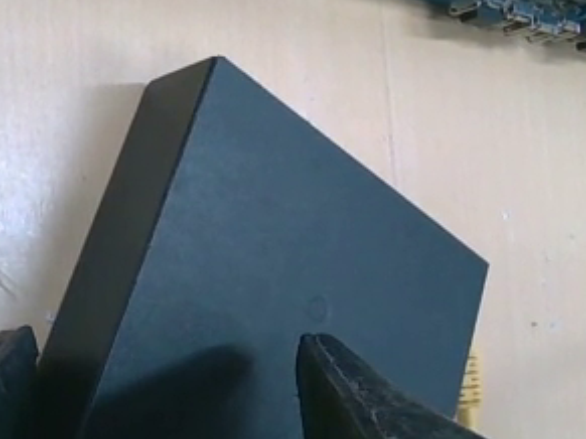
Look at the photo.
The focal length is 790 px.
Prompt: Identify whichever of the surface at 460,206 and the surface at 431,435 lies farther from the camera.
[A] the surface at 431,435 [B] the surface at 460,206
Response: B

Prompt: Identify whichever of the surface at 518,379 and the surface at 85,395 lies farther from the camera.
[A] the surface at 85,395 [B] the surface at 518,379
Response: B

Prompt: Identify whichever of the surface at 307,415 and the surface at 333,234 lies farther from the camera.
[A] the surface at 307,415 [B] the surface at 333,234
Response: B

Prompt: Estimate how far from the lens the surface at 512,188 is.
[A] 6.7 cm [B] 10.6 cm [C] 26.8 cm [D] 16.9 cm
Response: C

Prompt: Give the 3D distance separating the surface at 431,435 and the surface at 460,206.
[A] 10.2 cm [B] 6.5 cm [C] 4.2 cm [D] 15.9 cm
Response: D

Prompt: Let me check the distance from the surface at 518,379 to the surface at 85,395.
[A] 36.7 cm [B] 17.2 cm
Response: B

Prompt: Using depth, how far is the surface at 307,415 from the surface at 512,188?
[A] 31.5 cm [B] 22.0 cm [C] 15.3 cm [D] 45.1 cm
Response: C

